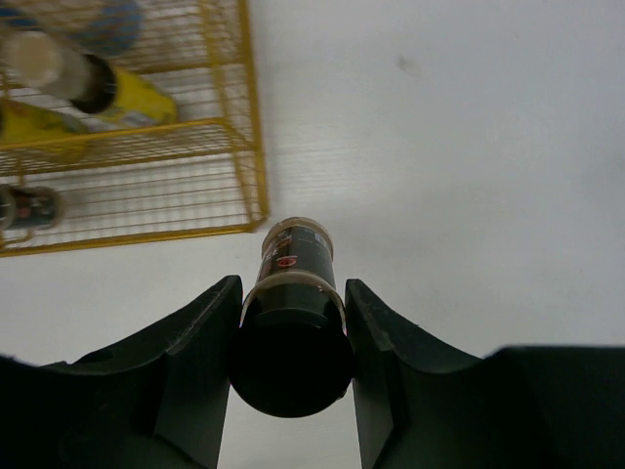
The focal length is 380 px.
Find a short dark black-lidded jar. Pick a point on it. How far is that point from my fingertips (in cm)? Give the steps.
Where the fingertips would meet: pixel (294, 284), depth ≈ 14.9 cm
Short dark black-lidded jar: pixel (293, 318), depth ≈ 11.0 cm
Forward = object depth - fingertip depth = 11.0 - 14.9 = -3.9 cm
Right of the fingertips ≈ 0.1 cm
Down from the fingertips ≈ 0.5 cm
Total distance = √(forward² + right² + down²) = √((-3.9)² + 0.1² + 0.5²) = 3.9 cm
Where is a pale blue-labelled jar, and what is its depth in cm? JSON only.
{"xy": [103, 20], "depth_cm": 26.9}
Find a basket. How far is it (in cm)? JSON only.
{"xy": [249, 147], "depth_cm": 37.1}
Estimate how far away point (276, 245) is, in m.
0.171
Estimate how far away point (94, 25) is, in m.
0.266
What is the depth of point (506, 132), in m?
0.371
